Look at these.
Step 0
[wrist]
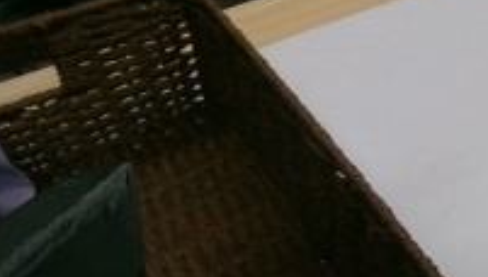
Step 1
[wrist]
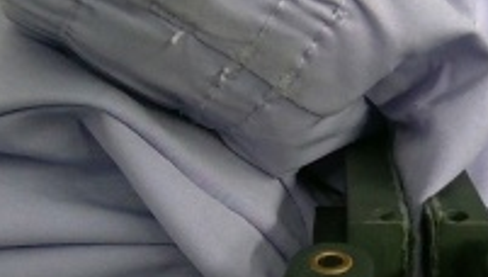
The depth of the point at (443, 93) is 9 cm.
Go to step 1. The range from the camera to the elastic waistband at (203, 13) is 8 cm.
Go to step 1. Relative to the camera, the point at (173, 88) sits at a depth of 9 cm.
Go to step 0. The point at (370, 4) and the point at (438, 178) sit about 26 cm from each other.
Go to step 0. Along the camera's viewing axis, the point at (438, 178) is 37 cm out.
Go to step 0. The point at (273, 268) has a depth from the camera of 33 cm.
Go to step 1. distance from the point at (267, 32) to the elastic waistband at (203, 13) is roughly 1 cm
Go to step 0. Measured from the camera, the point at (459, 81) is 44 cm away.
